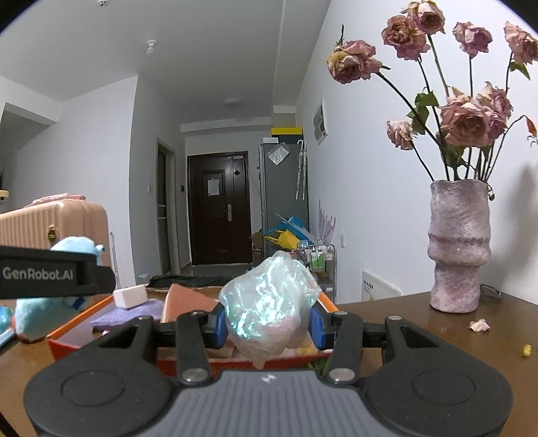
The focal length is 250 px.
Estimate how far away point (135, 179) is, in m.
2.524
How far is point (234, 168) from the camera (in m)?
4.616
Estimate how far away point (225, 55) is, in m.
2.172
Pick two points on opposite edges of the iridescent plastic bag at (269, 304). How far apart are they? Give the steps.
Real span ≈ 4.8 cm
Edge pixels: (248, 271), (297, 347)
Span in pixels = √((297 − 248)² + (347 − 271)²) = 90 px
